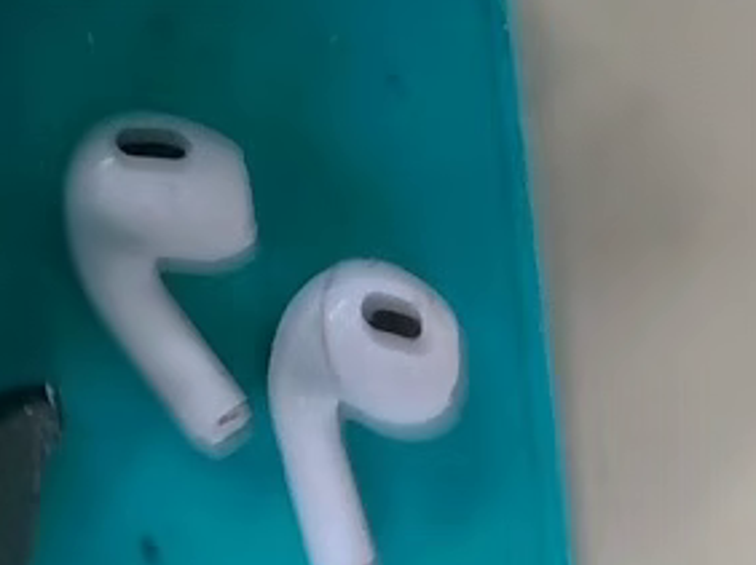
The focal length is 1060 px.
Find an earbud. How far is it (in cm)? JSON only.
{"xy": [159, 191], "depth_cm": 11.2}
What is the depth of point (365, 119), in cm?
12.6
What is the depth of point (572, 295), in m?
0.133
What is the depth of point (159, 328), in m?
0.114
